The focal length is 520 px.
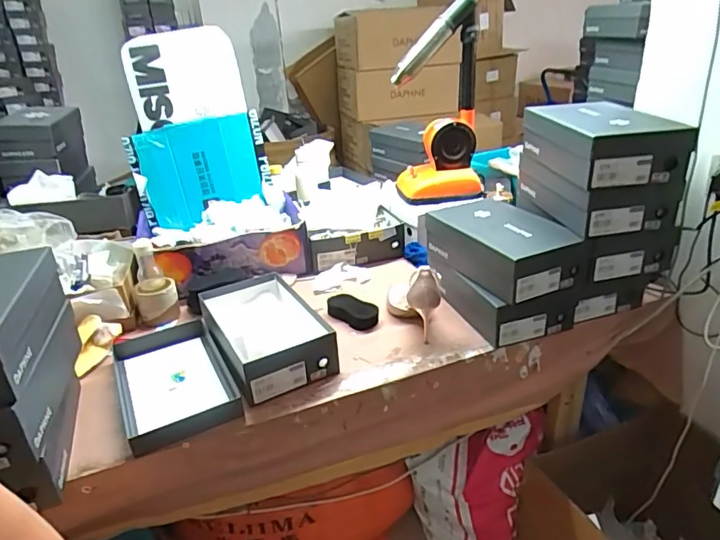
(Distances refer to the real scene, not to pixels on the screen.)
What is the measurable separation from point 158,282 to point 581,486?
43.92 inches

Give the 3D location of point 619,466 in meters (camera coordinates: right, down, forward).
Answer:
(0.611, 0.464, 1.236)

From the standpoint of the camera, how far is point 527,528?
3.823ft

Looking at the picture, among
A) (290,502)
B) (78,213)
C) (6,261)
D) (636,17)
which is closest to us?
(6,261)

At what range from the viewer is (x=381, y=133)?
74.05 inches

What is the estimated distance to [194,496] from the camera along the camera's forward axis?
853mm

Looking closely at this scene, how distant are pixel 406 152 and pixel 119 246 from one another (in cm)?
107.1

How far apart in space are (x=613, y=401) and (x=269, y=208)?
1010 mm

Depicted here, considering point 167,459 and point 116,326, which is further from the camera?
point 116,326

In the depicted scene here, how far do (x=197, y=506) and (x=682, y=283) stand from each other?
3.342 ft

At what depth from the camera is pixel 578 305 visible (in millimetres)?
1052

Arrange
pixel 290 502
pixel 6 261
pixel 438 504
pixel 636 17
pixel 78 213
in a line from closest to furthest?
1. pixel 6 261
2. pixel 290 502
3. pixel 438 504
4. pixel 78 213
5. pixel 636 17

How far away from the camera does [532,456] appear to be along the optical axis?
1.117 meters

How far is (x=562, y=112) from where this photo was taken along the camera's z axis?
3.590ft

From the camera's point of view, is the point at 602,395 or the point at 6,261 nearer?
the point at 6,261

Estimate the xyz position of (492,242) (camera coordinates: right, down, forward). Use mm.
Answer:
(261, -54, 1032)

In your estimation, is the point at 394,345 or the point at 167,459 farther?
the point at 394,345

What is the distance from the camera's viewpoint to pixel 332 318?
1.112 metres

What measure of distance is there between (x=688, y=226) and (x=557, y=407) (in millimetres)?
455

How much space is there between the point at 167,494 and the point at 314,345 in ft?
1.110

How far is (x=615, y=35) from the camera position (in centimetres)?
173.3

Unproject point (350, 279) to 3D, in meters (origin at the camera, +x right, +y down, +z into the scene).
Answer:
(-0.024, 0.024, 1.271)

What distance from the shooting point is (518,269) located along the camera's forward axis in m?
0.929
